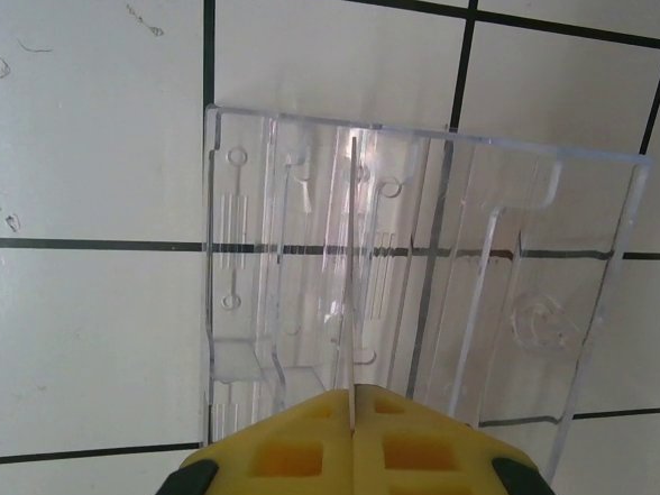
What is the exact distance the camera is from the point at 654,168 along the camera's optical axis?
212 millimetres

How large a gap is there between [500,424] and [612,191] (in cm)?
13.8

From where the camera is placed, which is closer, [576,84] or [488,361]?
[576,84]

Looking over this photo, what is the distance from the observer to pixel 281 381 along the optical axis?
0.208 meters

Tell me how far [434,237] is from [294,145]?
7.5cm

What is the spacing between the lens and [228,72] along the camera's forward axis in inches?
6.46

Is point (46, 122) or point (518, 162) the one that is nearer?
point (46, 122)

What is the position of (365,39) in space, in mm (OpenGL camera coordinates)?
(14, 80, -169)

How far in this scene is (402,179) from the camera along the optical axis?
0.618ft

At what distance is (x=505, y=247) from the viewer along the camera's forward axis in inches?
8.26

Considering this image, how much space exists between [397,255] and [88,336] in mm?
136

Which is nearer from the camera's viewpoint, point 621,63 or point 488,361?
point 621,63

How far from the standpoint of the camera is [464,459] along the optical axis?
6.1cm

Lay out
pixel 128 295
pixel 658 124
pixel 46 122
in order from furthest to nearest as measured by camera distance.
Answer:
1. pixel 658 124
2. pixel 128 295
3. pixel 46 122

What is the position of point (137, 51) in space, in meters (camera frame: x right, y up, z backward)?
(-0.068, 0.069, -0.157)

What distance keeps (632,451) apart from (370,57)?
28.7 cm

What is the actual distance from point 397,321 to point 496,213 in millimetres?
68

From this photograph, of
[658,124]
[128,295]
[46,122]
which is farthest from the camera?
[658,124]

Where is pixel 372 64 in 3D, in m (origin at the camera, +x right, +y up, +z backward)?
(0.017, 0.072, -0.173)

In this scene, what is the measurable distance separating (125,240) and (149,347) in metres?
0.048

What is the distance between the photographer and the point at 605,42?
187 mm

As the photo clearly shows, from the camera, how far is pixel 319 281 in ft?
0.642

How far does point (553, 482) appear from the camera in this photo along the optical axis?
268 millimetres
